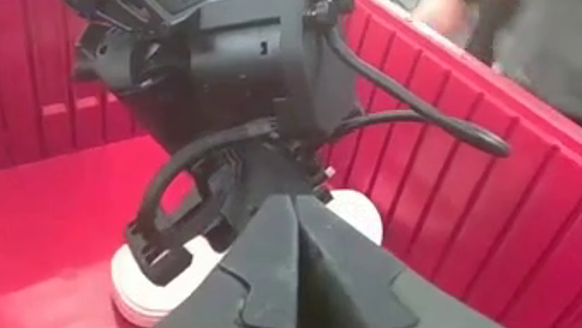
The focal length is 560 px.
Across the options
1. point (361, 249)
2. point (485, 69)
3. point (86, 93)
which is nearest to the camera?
point (361, 249)

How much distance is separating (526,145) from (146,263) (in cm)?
27.2

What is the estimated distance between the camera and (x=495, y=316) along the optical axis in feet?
1.528

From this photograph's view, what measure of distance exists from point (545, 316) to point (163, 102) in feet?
1.036

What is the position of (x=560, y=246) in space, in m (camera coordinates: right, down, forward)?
(0.183, 0.056, 0.400)

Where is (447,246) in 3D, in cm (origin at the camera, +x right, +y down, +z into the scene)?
(13.1, 6.9, 49.0)

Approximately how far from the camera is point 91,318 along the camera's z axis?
43.7 centimetres

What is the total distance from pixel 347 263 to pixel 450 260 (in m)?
0.436

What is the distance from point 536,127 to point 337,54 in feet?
0.575

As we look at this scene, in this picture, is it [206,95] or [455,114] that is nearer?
[206,95]

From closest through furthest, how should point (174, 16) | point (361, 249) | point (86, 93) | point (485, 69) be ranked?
1. point (361, 249)
2. point (174, 16)
3. point (485, 69)
4. point (86, 93)

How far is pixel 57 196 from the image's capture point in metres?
0.523

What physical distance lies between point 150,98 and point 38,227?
0.848 ft

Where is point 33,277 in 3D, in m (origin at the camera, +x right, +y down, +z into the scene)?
(-0.214, 0.094, 0.451)

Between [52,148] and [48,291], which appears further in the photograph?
[52,148]

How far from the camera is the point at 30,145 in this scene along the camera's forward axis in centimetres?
53.2

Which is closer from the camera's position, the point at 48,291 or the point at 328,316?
the point at 328,316

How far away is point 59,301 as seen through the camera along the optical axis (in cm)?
44.1

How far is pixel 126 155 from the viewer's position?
1.932 ft

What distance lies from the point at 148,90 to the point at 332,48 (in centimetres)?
10.1

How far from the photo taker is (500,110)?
0.409 metres

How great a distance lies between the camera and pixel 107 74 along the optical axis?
0.302 metres

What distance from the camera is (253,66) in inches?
10.64
